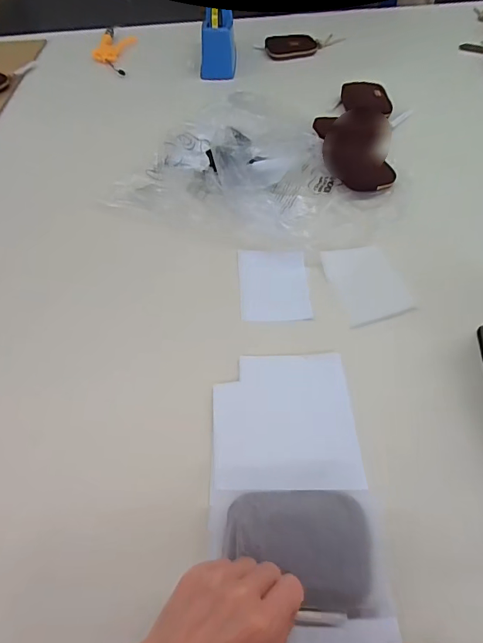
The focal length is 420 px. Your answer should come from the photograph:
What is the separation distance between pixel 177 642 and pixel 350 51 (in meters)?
1.082

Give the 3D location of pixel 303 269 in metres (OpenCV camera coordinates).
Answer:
(0.080, -0.068, 0.537)

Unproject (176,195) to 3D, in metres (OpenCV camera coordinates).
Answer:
(-0.099, -0.191, 0.629)

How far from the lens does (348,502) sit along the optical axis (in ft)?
1.131

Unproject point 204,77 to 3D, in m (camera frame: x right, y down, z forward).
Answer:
(-0.077, -0.517, 0.880)

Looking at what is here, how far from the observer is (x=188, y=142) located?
2.328 feet

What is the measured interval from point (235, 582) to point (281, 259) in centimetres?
37.2

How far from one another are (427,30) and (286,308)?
916 mm

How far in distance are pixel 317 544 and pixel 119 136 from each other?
71.3cm

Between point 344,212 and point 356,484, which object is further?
point 344,212

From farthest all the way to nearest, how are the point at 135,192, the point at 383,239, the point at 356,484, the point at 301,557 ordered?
the point at 135,192 → the point at 383,239 → the point at 356,484 → the point at 301,557

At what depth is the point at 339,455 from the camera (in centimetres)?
40.2

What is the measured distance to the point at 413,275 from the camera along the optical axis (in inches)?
20.75

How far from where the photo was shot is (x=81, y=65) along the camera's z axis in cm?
92.1

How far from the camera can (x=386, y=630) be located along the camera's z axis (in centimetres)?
31.4

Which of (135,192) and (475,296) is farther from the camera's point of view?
(135,192)

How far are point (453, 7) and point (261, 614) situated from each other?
136.8 cm

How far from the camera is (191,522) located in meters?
0.407

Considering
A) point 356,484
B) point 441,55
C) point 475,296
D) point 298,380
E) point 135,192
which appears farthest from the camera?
point 441,55

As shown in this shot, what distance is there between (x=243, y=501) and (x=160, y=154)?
1.877 feet

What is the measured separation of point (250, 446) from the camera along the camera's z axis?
0.412 metres

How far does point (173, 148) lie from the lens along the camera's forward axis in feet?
2.283

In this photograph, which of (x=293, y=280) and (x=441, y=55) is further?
(x=441, y=55)
